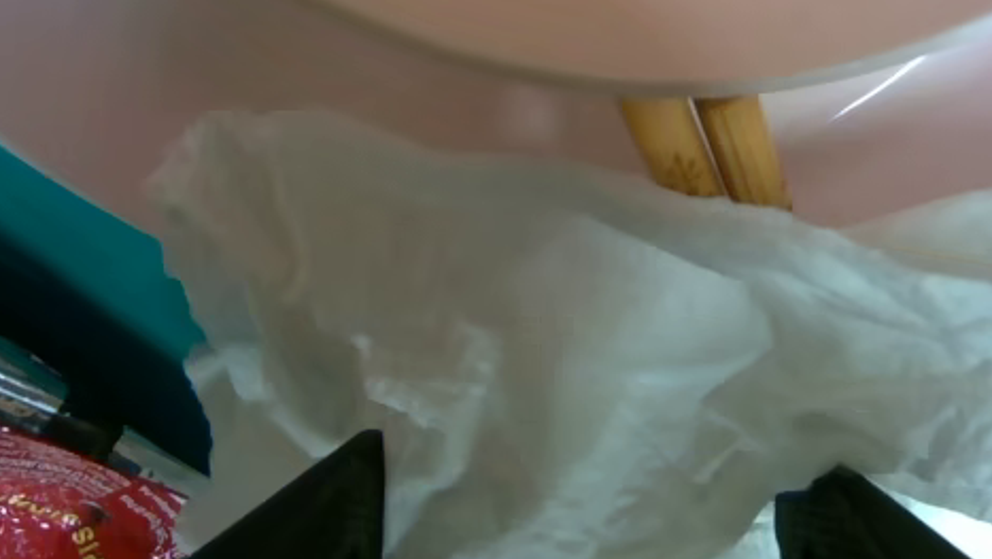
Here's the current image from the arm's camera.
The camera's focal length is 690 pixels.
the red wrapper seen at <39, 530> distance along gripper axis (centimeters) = 1.7
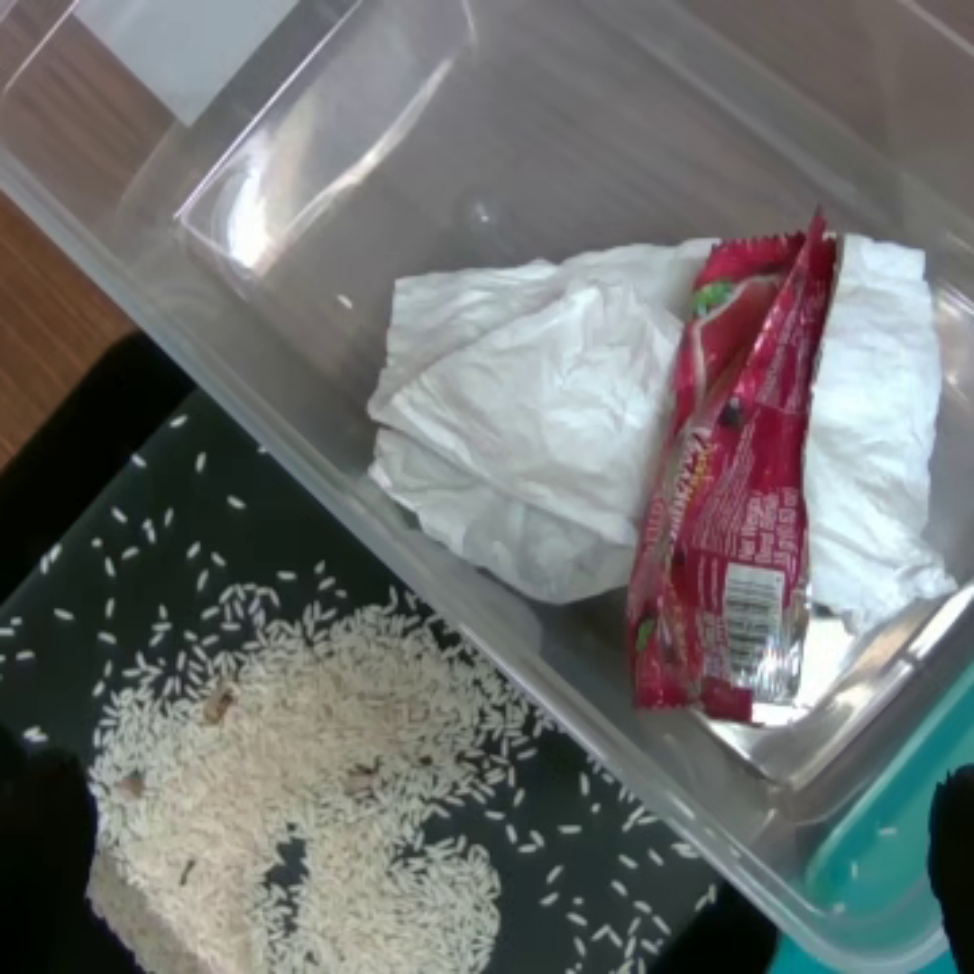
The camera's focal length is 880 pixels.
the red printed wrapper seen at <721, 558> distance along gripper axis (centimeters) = 13.7
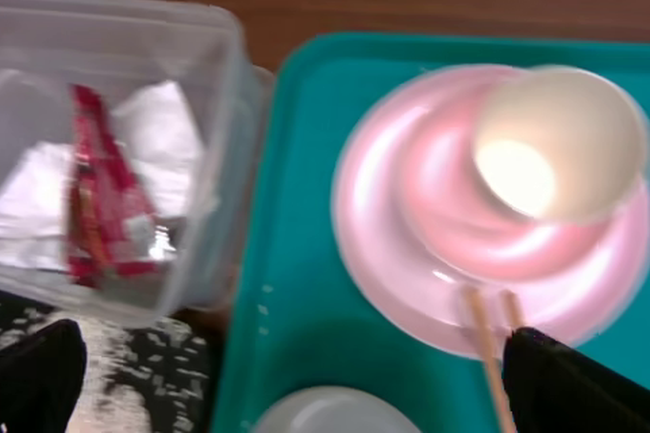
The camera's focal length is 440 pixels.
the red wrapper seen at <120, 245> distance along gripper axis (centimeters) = 17.0
